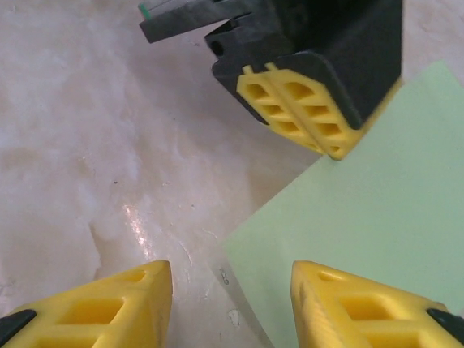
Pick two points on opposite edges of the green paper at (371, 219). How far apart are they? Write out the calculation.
Actual size ≈ 8.8 cm
Opposite edges: (320, 159), (442, 302)
Apparent size = sqrt((442 - 320)^2 + (302 - 159)^2) = 188 px
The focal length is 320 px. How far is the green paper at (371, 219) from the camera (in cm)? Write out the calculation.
Distance = focal length * actual size / apparent size = 320 * 8.8 / 188 = 15.0 cm
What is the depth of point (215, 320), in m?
0.130
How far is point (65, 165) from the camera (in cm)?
15.1
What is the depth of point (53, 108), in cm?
16.3
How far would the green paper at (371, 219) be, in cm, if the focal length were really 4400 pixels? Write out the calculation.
Distance = focal length * actual size / apparent size = 4400 * 8.8 / 188 = 206.0 cm
